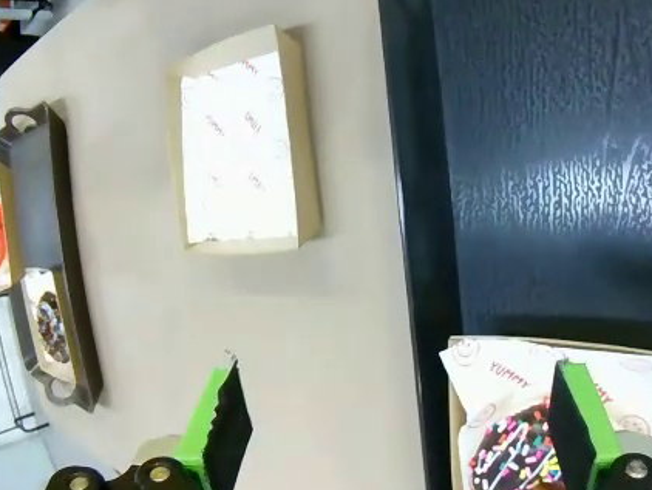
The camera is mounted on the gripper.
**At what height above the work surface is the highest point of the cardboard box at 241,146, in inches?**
1.0

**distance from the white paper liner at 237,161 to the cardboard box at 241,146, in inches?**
0.5

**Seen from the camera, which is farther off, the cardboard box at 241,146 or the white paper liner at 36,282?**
white paper liner

